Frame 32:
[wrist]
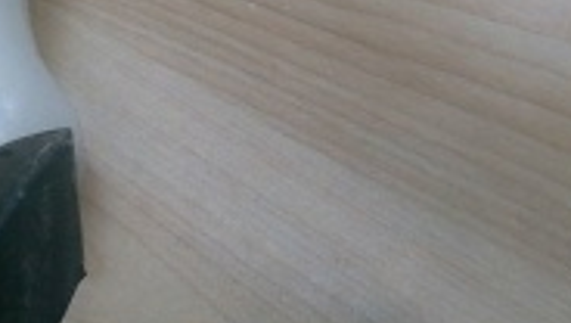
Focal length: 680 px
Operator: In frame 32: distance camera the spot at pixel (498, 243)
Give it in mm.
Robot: 150mm.
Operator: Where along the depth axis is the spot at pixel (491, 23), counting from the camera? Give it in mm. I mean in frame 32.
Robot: 174mm.
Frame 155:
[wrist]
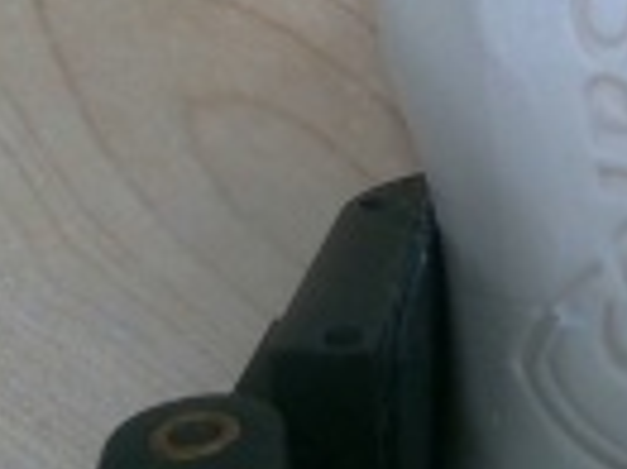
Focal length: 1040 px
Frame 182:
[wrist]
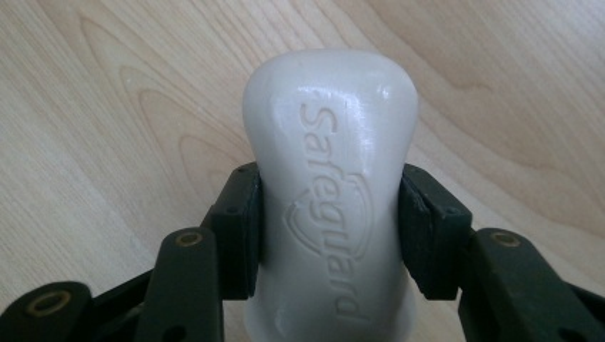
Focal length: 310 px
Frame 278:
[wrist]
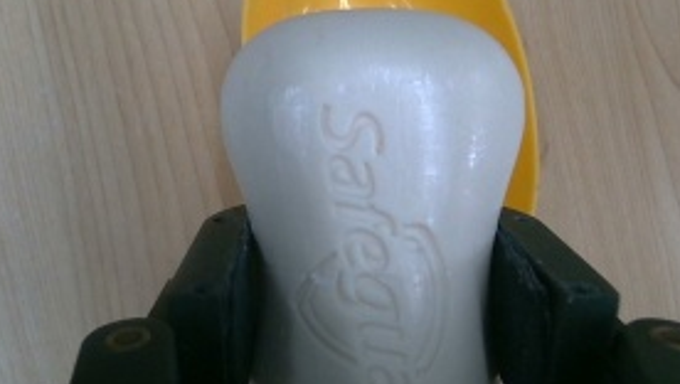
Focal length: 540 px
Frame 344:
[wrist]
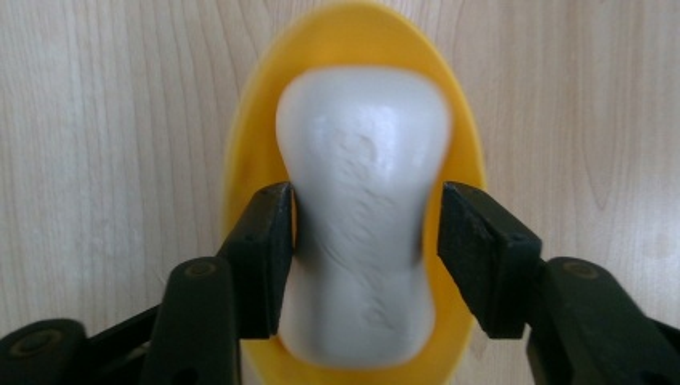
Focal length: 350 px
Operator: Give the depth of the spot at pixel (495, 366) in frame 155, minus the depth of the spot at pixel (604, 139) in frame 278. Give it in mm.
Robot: -138mm.
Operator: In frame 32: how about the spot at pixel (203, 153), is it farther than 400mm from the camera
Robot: Nope.
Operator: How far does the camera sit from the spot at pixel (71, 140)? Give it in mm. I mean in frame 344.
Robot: 140mm.
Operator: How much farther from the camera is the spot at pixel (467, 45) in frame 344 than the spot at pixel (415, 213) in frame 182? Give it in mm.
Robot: 83mm.
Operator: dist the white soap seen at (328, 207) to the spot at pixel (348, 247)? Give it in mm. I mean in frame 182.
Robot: 10mm.
